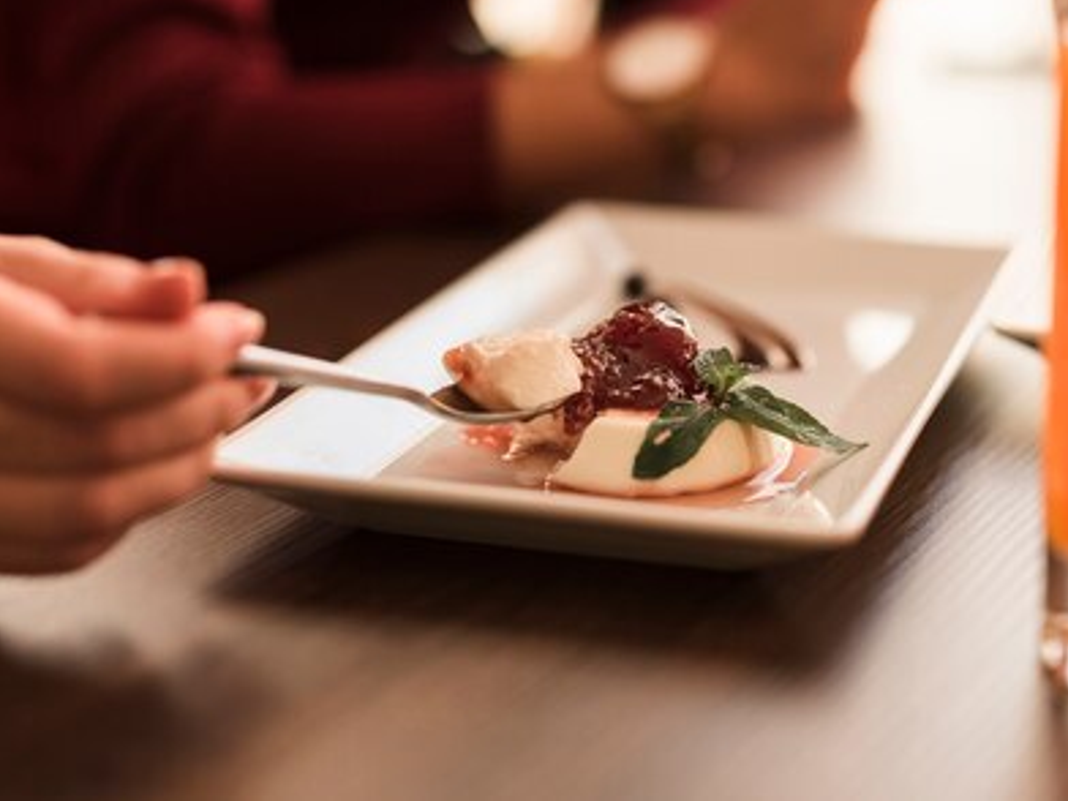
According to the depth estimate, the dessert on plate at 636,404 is 695mm from the camera.
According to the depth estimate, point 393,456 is 708mm from the camera.
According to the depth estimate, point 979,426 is 751mm from the camera.
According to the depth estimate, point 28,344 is 593mm from the camera.
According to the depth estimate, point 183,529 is 679mm from the camera.
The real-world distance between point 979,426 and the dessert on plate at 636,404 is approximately 96mm.
